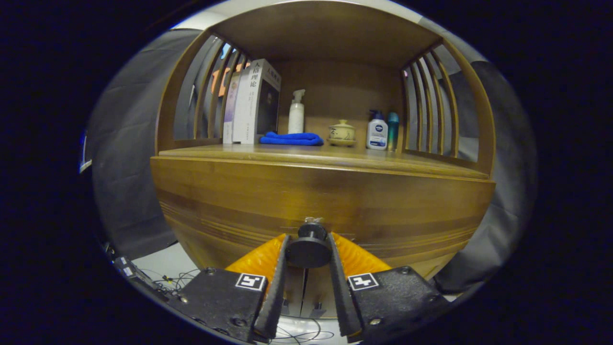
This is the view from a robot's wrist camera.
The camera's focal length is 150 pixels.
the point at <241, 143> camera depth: 0.334 m
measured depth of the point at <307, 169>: 0.122 m
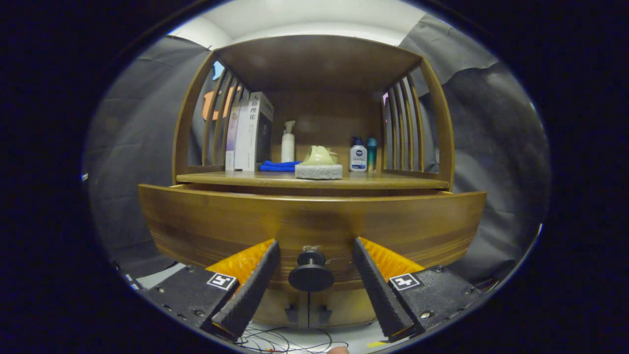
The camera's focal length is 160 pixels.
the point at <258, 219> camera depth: 0.141 m
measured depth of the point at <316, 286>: 0.100 m
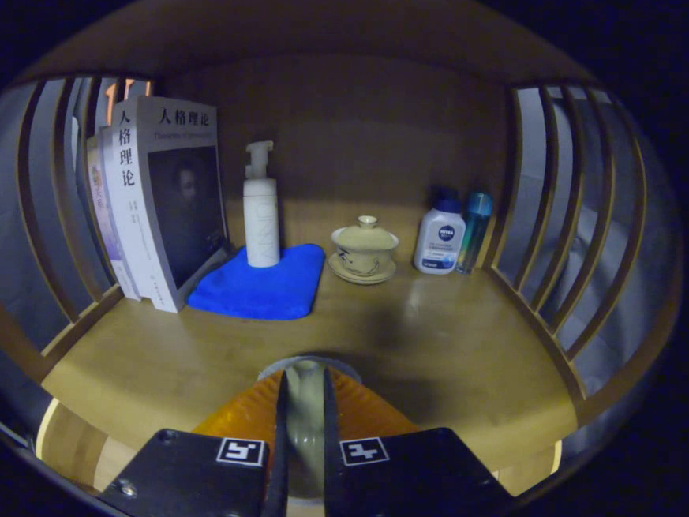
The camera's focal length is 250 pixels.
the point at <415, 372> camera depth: 0.188 m
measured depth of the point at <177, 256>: 0.228 m
